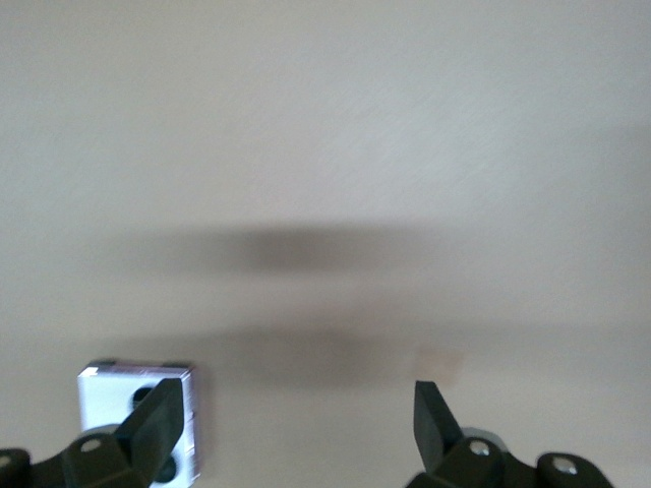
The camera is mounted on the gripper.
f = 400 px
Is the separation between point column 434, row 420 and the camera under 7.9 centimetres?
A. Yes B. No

B. No

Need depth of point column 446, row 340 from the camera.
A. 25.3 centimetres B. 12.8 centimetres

A. 25.3 centimetres

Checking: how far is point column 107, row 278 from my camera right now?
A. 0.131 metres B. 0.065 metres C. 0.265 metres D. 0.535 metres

C. 0.265 metres

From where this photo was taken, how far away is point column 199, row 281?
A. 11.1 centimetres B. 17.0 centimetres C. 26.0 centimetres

C. 26.0 centimetres

